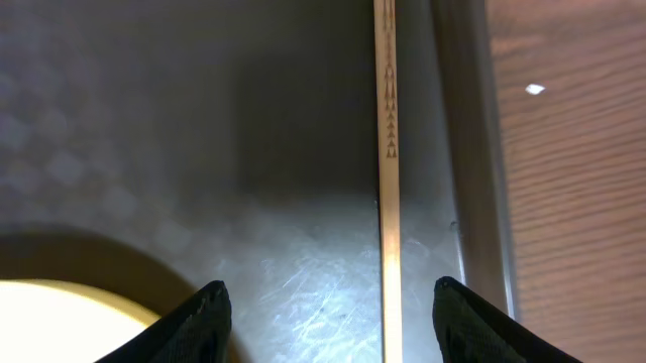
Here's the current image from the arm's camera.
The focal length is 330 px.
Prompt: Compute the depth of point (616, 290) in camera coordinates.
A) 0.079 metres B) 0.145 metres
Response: B) 0.145 metres

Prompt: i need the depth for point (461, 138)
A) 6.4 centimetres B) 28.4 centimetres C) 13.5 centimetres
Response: C) 13.5 centimetres

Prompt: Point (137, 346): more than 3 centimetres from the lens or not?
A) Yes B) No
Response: A) Yes

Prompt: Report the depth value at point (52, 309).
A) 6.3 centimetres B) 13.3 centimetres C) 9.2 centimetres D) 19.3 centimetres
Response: B) 13.3 centimetres

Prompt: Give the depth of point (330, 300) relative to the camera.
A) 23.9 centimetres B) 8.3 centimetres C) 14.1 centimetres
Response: C) 14.1 centimetres

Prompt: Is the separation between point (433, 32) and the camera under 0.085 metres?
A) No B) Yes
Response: A) No

